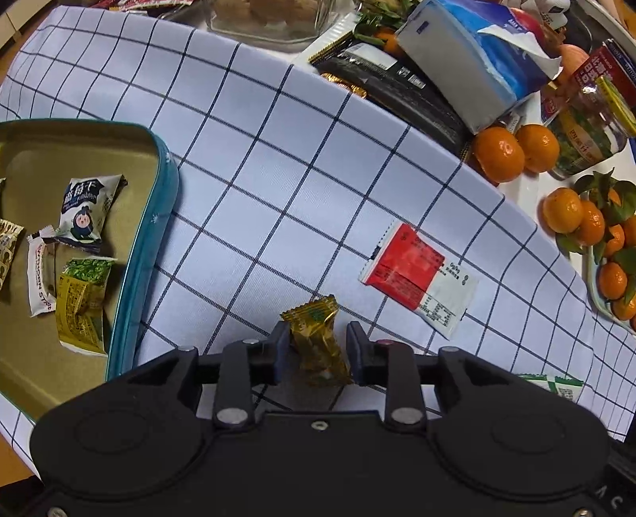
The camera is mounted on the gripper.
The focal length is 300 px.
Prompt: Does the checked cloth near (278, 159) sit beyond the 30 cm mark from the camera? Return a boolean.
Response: False

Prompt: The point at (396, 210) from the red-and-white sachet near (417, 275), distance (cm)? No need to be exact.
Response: 5

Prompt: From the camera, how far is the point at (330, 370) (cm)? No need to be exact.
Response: 15

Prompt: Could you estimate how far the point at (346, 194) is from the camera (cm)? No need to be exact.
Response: 19

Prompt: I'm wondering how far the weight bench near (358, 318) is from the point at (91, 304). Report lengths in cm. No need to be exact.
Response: Not found.

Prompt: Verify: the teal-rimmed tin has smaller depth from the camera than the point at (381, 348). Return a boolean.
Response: False

